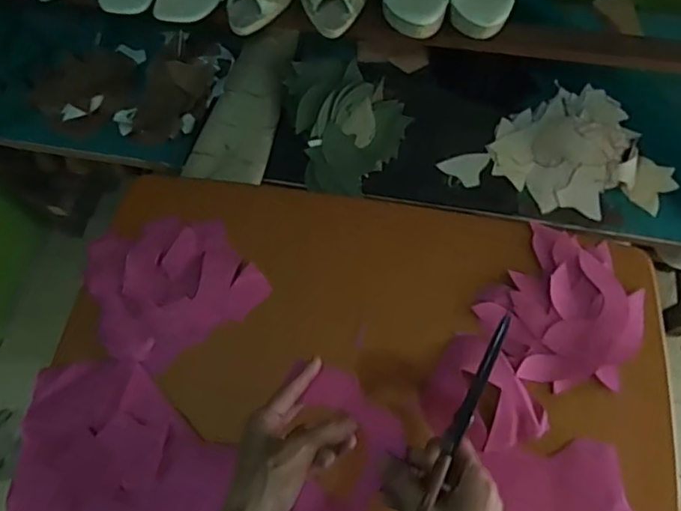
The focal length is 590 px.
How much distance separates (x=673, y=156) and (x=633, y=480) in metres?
0.472

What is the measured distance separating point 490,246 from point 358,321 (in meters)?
0.201

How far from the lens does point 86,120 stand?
3.129 ft

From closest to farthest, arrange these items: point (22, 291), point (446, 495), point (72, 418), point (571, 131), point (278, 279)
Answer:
point (446, 495)
point (72, 418)
point (278, 279)
point (571, 131)
point (22, 291)

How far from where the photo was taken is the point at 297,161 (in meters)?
0.922

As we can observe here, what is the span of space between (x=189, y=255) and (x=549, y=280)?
464 millimetres

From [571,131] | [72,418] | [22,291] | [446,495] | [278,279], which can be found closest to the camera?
[446,495]

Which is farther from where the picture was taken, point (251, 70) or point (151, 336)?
point (251, 70)

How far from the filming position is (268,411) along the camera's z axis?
538 mm

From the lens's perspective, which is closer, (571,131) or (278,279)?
(278,279)

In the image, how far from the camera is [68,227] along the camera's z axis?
1.475 metres

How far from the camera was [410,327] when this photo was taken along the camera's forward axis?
2.496 ft

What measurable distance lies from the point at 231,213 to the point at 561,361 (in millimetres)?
454

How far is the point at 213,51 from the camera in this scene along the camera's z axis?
96.1cm

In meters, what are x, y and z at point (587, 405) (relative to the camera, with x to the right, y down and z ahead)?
(0.283, 0.167, 0.728)

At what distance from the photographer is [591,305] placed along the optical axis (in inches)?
29.78

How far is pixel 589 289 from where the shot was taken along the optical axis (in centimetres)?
76.2

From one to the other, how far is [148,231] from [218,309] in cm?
14.8

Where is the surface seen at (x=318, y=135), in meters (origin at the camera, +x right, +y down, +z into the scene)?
(-0.036, -0.191, 0.905)

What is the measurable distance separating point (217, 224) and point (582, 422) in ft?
1.657

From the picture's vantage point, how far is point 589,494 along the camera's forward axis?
0.688m

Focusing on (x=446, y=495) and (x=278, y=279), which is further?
(x=278, y=279)

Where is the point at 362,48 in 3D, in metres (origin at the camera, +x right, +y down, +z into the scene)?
(0.036, -0.369, 1.006)
